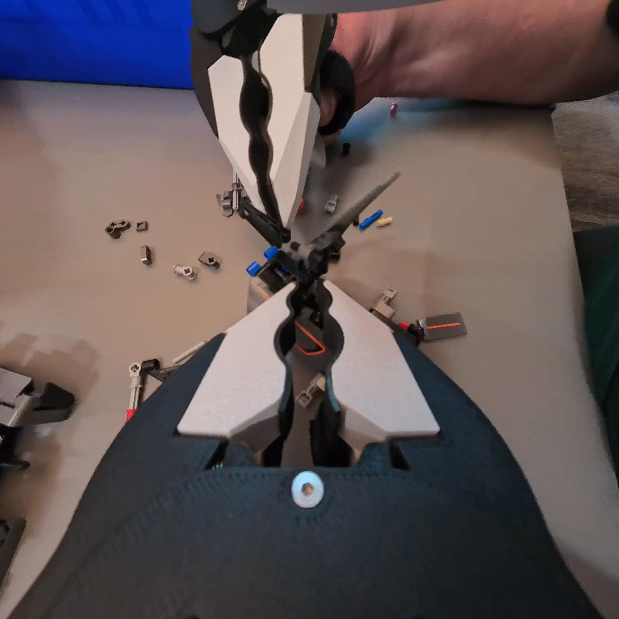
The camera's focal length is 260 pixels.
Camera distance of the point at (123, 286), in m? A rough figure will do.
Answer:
Close to 0.20 m.
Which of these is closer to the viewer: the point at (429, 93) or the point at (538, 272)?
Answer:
The point at (538, 272) is nearer the lens.
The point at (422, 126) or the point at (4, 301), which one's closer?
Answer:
That's the point at (4, 301).
